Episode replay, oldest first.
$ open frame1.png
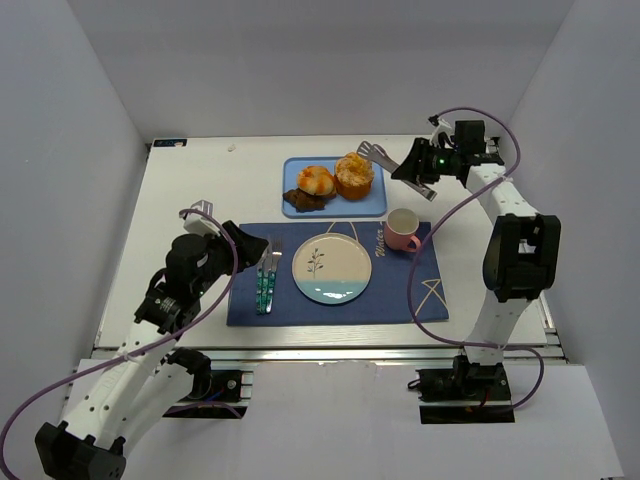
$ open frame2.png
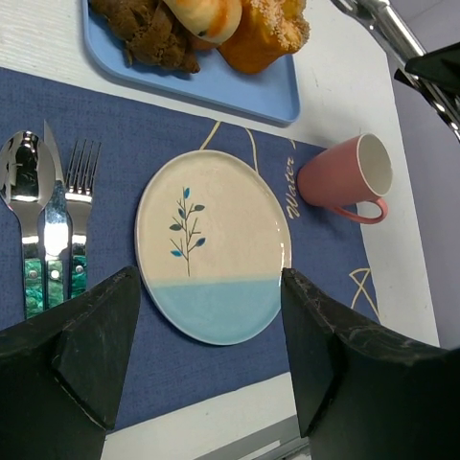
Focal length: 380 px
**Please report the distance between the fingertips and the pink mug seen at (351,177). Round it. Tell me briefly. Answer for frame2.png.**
Approximately 14 in.

